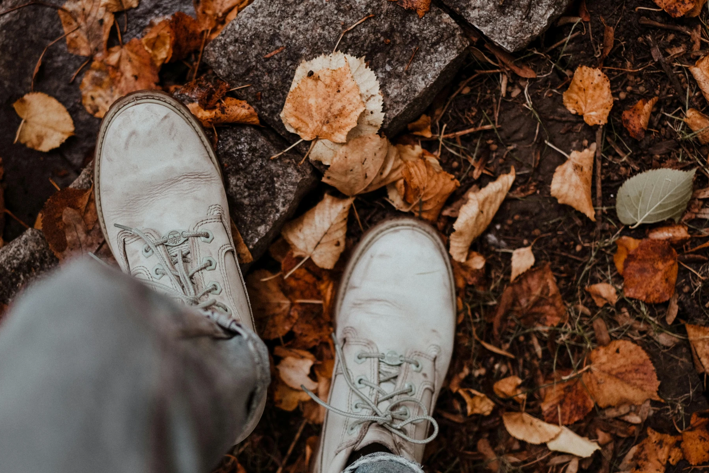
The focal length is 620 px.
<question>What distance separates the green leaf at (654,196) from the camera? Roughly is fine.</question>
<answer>52 cm.</answer>
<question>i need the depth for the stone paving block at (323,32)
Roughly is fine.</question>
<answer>50 cm.</answer>
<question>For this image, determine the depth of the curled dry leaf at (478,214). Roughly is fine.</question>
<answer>53 cm.</answer>
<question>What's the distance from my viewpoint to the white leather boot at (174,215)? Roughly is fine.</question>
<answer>53 cm.</answer>
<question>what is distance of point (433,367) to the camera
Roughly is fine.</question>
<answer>55 cm.</answer>
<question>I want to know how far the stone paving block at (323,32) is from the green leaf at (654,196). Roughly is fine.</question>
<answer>31 cm.</answer>
